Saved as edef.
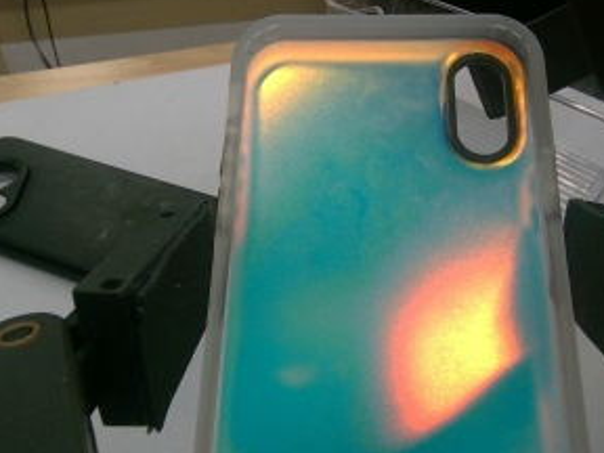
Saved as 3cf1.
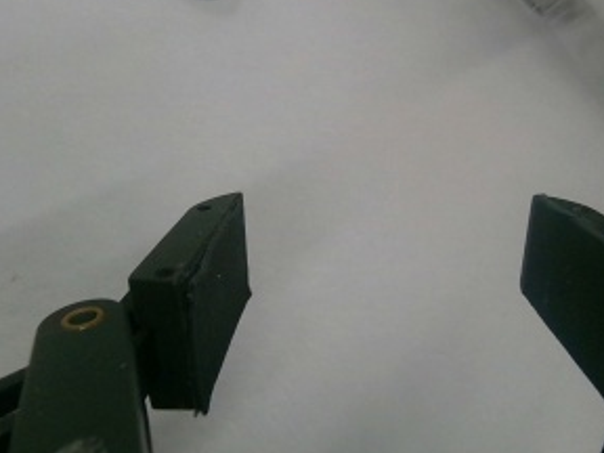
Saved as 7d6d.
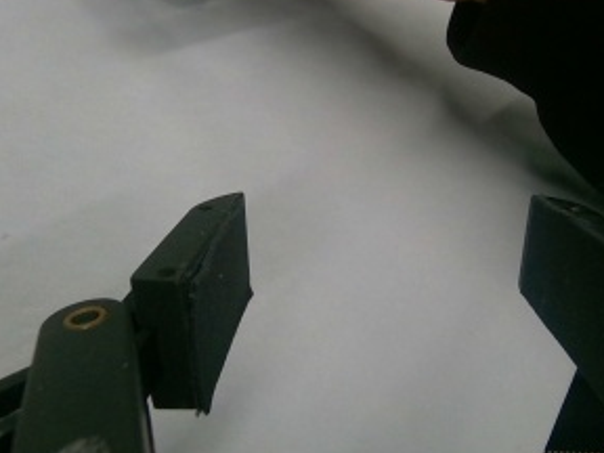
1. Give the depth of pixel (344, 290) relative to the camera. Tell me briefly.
Approximately 0.179 m.
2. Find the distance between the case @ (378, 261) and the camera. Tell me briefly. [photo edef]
Roughly 0.085 m from the viewpoint.
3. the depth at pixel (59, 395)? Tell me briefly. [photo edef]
0.057 m.
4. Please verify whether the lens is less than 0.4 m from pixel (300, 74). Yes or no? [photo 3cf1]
yes
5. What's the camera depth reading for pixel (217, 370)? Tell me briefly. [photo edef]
About 0.082 m.
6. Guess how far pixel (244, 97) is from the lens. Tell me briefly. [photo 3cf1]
Pixel (244, 97) sits about 0.185 m away.
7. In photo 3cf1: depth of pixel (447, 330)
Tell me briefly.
I'd say 0.178 m.
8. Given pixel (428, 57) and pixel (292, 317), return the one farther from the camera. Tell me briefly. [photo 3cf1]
Pixel (428, 57) is more distant.
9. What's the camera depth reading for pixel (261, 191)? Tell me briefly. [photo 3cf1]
0.171 m from the camera.
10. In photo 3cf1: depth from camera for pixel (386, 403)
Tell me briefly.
Estimated at 0.157 m.
